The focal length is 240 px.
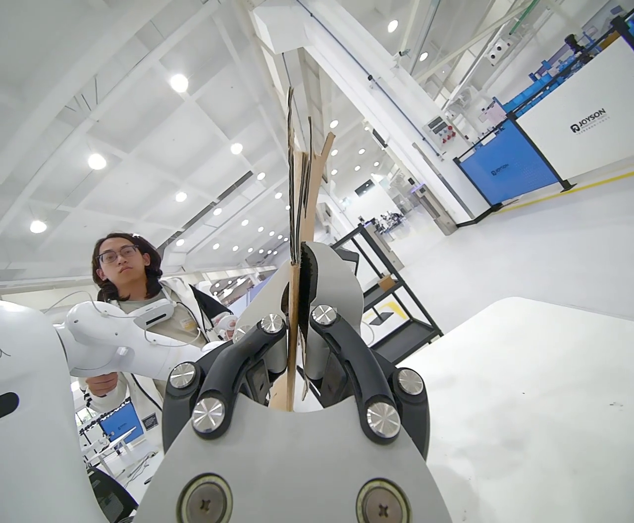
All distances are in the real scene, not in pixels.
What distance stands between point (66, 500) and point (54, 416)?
103 mm

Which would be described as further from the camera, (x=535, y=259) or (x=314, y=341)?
(x=535, y=259)

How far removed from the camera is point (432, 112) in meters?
3.164

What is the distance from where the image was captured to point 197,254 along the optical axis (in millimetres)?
5678

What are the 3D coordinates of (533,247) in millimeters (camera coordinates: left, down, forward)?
(-2196, -111, 2106)

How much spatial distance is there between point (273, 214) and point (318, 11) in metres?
3.688

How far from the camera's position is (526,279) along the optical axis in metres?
1.774

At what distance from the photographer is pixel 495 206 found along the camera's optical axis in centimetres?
366.7

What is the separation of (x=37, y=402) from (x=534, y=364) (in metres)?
0.713

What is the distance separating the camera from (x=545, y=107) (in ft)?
7.377

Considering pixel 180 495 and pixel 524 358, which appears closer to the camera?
pixel 180 495

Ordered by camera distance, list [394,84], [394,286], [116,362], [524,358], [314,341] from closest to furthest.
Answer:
[314,341] < [524,358] < [116,362] < [394,286] < [394,84]

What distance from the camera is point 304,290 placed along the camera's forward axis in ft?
0.373

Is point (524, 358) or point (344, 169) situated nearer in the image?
point (524, 358)

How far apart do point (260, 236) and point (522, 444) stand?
5.607 metres

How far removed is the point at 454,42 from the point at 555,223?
4.625 meters

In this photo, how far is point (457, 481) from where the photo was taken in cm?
28.7

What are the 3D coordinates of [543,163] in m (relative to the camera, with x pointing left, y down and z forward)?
(-2.933, -1.159, 2.622)

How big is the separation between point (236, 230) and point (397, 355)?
503.8cm

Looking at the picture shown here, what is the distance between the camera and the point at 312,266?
11.2cm

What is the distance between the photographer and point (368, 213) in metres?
4.967

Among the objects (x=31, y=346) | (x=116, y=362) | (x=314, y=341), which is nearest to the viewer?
(x=314, y=341)

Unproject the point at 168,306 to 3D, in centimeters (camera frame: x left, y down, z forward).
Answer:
(45.7, 16.3, 82.3)
